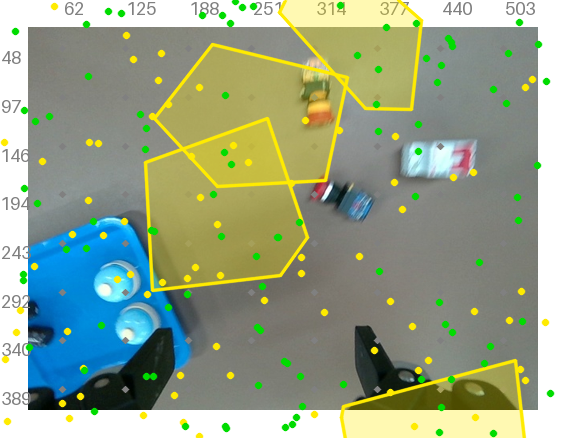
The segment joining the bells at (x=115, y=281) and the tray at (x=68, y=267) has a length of 11cm.
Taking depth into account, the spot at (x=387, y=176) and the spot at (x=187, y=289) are 35cm apart.
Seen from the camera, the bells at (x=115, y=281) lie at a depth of 46cm.
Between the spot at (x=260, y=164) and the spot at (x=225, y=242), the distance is 13cm.
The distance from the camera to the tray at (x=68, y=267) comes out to 50cm.
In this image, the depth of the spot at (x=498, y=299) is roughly 45cm.
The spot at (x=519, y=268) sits 44cm from the camera.
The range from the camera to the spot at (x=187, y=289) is 49cm.
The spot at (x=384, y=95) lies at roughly 41cm from the camera.
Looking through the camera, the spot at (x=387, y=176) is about 43cm away.
